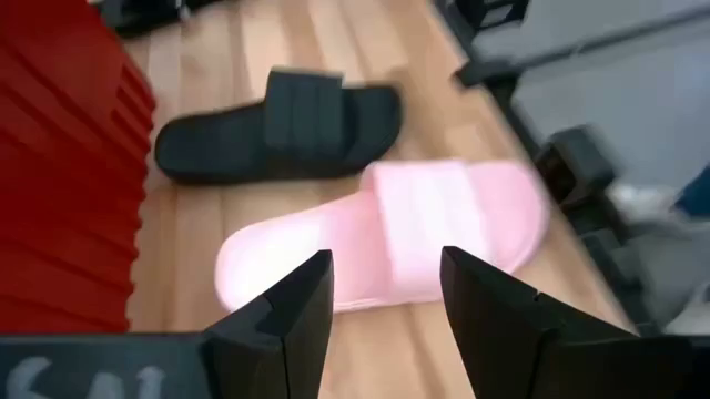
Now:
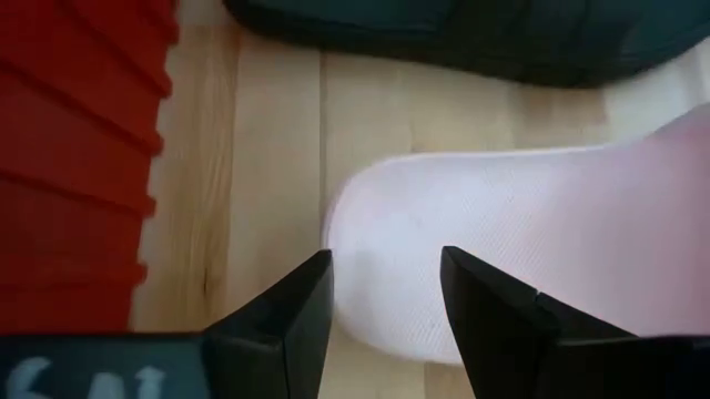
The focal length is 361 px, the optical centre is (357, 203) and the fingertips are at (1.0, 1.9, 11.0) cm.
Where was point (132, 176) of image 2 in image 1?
[121, 270]
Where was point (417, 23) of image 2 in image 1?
[246, 162]
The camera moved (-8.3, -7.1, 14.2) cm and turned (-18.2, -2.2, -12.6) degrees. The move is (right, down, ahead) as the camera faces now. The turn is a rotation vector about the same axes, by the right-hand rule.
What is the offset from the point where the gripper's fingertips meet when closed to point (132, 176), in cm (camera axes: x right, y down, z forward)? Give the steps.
Same point in image 1: (121, 270)
Lens distortion: small
Corrected for the turn = (121, 270) rotated by (18.2, 2.2, 12.6) degrees = (141, 104)
Parallax in y = 104 - 176 = -72 px
Pixels from centre = 104 - 203 = -99 px
Depth = (focal length × move down - pixels from centre × move ahead) / parallax = (361 × (-7.1) - (-99) × 14.2) / (-72) = (-2563.1 - (-1405.8)) / (-72) = -1157.3 / (-72) = 16.1 cm
Right of the camera = (x - centre x) × depth / focal length = (132 - 357) × 16.1 / 361 = -10.0 cm
Down from the camera = (y - centre y) × depth / focal length = (176 - 203) × 16.1 / 361 = -1.2 cm
Offset = (right, down, depth) - fingertips = (-10.0, -1.2, 16.1) - (1.0, 1.9, 11.0) = (-11.0, -3.1, 5.1) cm
Between the fingers? no
